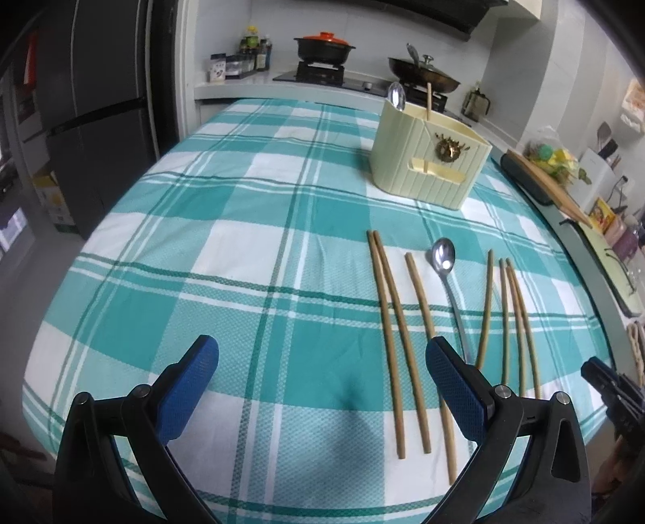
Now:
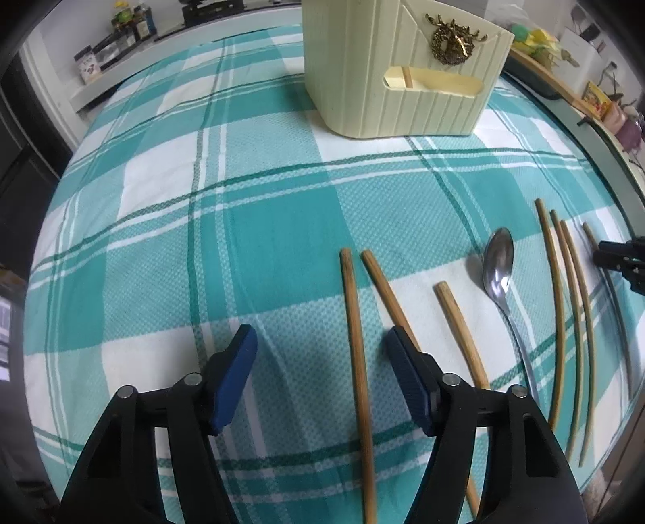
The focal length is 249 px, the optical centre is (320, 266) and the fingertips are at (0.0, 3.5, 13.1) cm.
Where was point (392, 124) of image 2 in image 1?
[408, 189]
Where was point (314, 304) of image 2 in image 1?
[347, 241]
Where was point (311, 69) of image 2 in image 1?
[375, 151]
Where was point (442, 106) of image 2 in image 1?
[438, 186]
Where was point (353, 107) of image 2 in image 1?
[389, 175]
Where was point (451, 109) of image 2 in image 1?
[444, 189]
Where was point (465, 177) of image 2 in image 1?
[440, 225]
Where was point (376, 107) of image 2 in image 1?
[401, 177]
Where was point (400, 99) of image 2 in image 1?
[414, 176]
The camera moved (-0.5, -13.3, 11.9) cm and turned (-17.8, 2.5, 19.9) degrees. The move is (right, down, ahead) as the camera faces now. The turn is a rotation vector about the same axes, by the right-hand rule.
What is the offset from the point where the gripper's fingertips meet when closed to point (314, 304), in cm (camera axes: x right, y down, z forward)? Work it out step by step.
Match in image 1: (347, 241)
Lens distortion: small
Corrected for the turn = (347, 241) rotated by (17.8, -2.5, -19.9) degrees = (313, 153)
Disparity in y = 153 - 304 = -151 px
Pixels from centre = 153 - 266 = -113 px
Depth = (focal length * move down - pixels from centre * move ahead) / disparity = (249 * (-13.3) - (-113) * 11.9) / (-151) = (-3311.7 - (-1344.7)) / (-151) = -1967 / (-151) = 13.0 cm
Right of the camera = (x - centre x) * depth / focal length = (314 - 320) * 13.0 / 249 = -0.3 cm
Down from the camera = (y - centre y) * depth / focal length = (304 - 266) * 13.0 / 249 = 2.0 cm
Offset = (right, down, depth) - fingertips = (-0.3, 2.0, 13.0) - (0.0, 3.5, 13.1) = (-0.3, -1.5, -0.1) cm
Would closing now pinch that exact spot? maybe
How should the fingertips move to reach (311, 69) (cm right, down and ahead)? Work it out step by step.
Match in image 1: (375, 151)
Lens distortion: too large to triangulate
Estimated depth ≈ 16.7 cm
Right of the camera ≈ -0.7 cm
Down from the camera ≈ -17.2 cm
Offset = (right, down, depth) - fingertips = (-0.7, -17.2, 16.7) - (0.0, 3.5, 13.1) = (-0.7, -20.7, 3.6) cm
Would closing now pinch that exact spot? no
